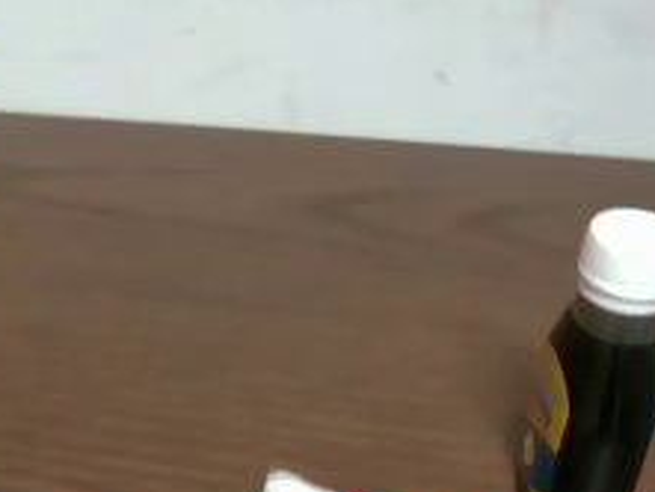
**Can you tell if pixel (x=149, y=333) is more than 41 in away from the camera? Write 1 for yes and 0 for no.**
0

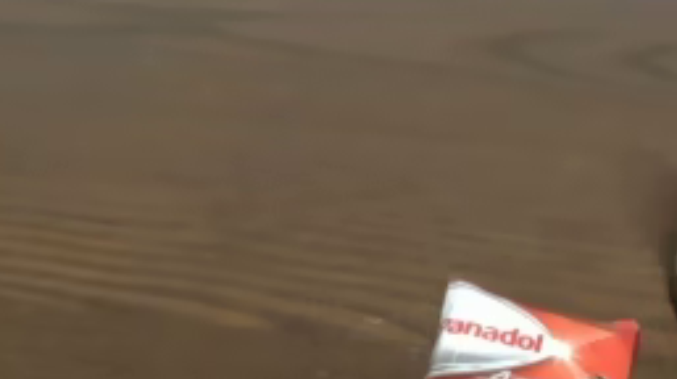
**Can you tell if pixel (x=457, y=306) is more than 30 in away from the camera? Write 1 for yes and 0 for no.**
0

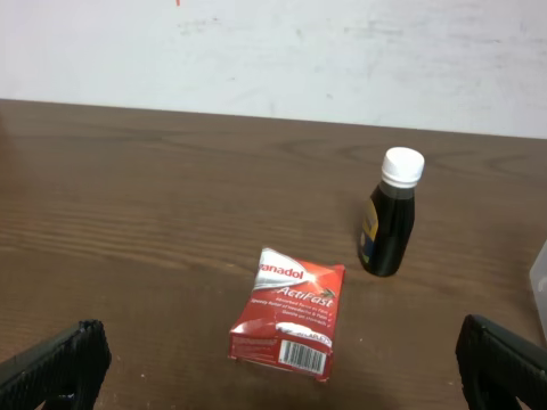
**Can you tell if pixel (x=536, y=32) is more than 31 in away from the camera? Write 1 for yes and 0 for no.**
0

